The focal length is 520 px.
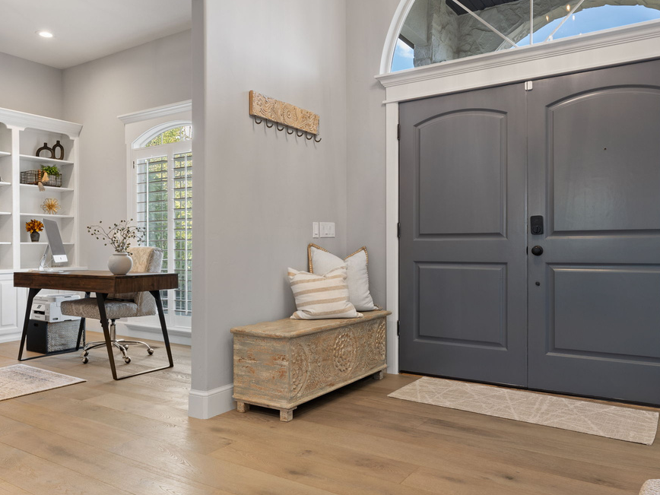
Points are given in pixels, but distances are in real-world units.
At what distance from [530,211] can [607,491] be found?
1.84 meters

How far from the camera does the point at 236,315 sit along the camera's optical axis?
119 inches

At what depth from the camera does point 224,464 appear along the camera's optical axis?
2170 millimetres

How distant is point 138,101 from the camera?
18.0 feet

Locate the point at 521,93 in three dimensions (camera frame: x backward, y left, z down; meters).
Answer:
(-3.41, -1.25, -1.01)

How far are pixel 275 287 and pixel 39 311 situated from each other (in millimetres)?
2535

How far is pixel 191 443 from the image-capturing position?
241cm

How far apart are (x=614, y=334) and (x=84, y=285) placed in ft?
11.5

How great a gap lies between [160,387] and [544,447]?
236cm

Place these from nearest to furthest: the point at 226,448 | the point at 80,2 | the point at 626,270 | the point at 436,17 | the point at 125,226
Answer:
the point at 226,448
the point at 626,270
the point at 436,17
the point at 80,2
the point at 125,226

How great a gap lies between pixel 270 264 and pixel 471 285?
1.37m

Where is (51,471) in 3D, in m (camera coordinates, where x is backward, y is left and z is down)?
(-2.09, 1.14, 0.91)

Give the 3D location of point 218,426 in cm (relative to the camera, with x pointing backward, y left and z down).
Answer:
(-266, 57, 92)

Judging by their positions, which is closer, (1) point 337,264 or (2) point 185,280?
(1) point 337,264

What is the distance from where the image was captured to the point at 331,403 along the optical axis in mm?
3101

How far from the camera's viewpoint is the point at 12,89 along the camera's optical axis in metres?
5.69

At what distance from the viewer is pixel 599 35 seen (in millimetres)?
3139

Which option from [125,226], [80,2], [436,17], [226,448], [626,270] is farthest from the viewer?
[125,226]

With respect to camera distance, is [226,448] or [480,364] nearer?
[226,448]

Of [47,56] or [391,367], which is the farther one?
[47,56]

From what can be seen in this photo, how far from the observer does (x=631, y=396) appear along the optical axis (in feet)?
10.1

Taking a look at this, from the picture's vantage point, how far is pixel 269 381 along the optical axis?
279cm

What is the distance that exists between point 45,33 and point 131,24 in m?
0.95
